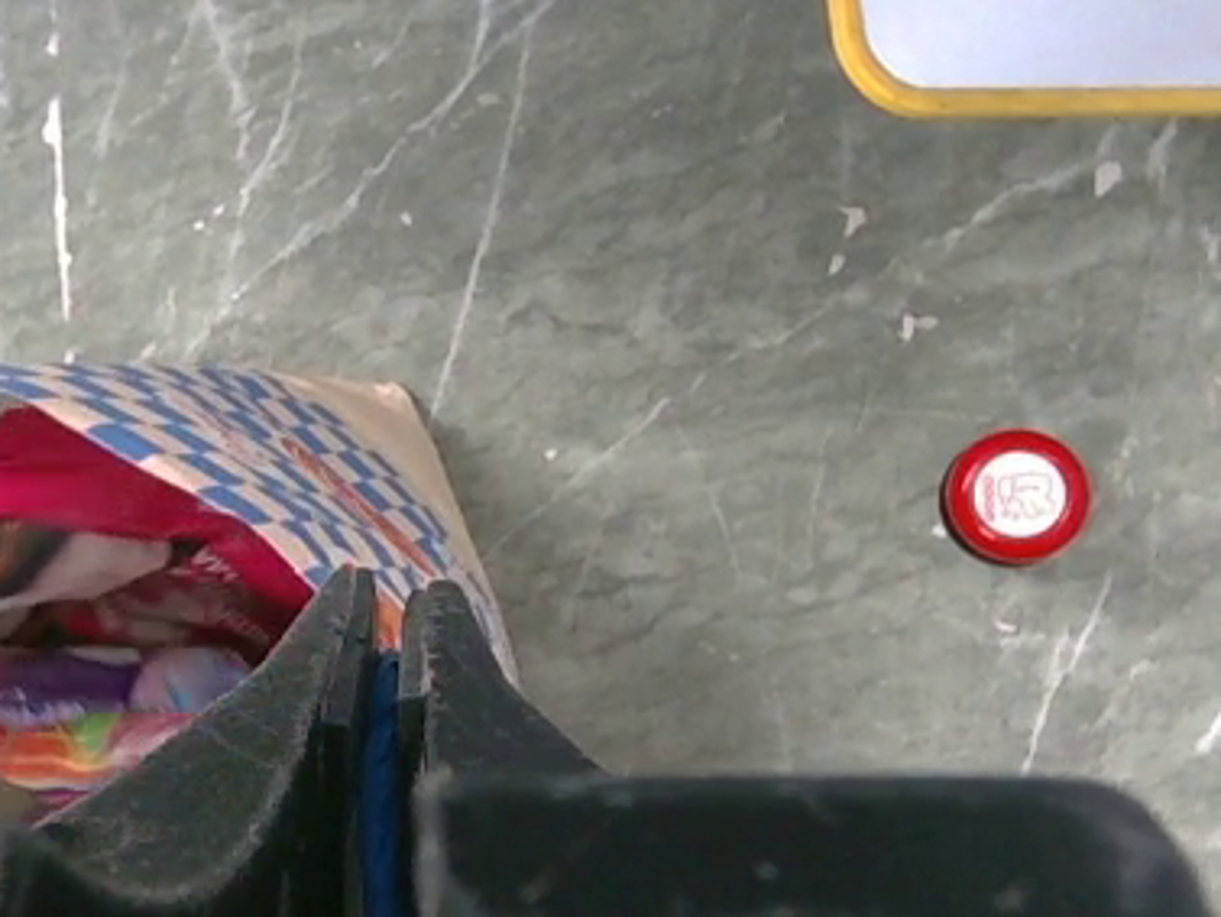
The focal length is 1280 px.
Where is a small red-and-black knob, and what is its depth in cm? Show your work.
Location: (1015, 494)
Edge pixels: (1015, 429), (1015, 565)
Apparent size = 565 − 429 = 136 px
Actual size ≈ 3.6 cm
Distance from the camera = focal length × actual size / apparent size = 1280 × 3.6 / 136 = 33.9 cm
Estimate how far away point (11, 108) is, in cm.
56.7
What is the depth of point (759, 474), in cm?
43.4
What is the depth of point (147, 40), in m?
0.541
